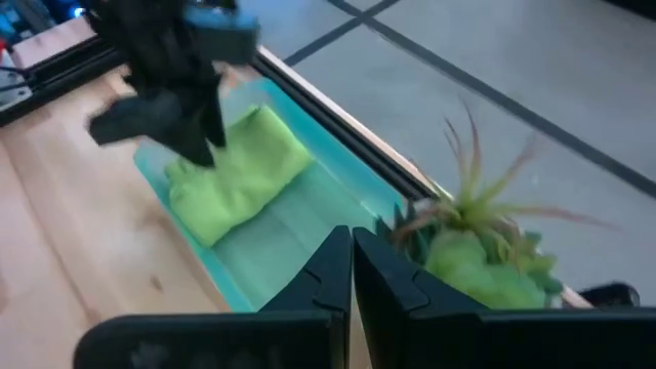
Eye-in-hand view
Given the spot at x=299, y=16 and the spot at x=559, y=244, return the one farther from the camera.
spot at x=299, y=16

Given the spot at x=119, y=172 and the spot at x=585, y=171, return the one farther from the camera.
spot at x=585, y=171

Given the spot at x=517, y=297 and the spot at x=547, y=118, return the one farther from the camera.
spot at x=547, y=118

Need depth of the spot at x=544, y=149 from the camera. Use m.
1.45

